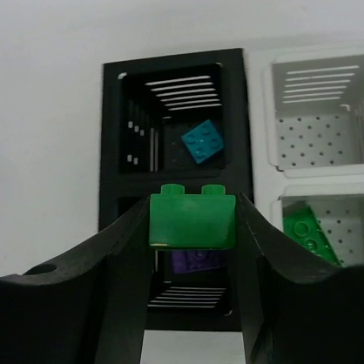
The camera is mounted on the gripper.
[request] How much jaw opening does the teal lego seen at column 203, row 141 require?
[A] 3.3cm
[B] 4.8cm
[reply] [A] 3.3cm
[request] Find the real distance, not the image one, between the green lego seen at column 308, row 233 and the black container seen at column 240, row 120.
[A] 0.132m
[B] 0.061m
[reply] [A] 0.132m
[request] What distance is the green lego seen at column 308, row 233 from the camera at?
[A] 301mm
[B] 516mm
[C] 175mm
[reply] [A] 301mm
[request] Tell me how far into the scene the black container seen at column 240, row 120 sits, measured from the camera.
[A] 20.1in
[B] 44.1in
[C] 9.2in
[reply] [C] 9.2in
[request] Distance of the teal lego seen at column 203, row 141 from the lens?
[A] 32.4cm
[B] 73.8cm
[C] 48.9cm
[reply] [A] 32.4cm
